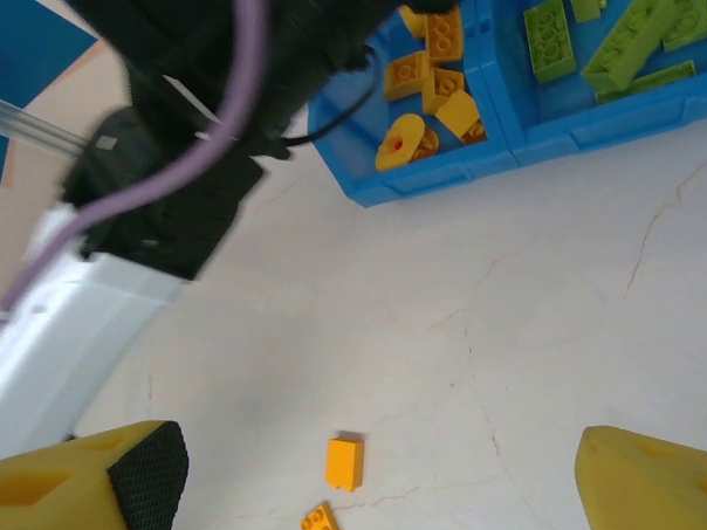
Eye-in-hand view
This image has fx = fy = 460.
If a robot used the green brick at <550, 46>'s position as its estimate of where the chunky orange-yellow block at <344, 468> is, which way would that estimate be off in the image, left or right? right
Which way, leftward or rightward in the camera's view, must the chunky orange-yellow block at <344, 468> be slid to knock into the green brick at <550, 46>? rightward
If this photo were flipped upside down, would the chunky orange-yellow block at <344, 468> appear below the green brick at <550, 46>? no
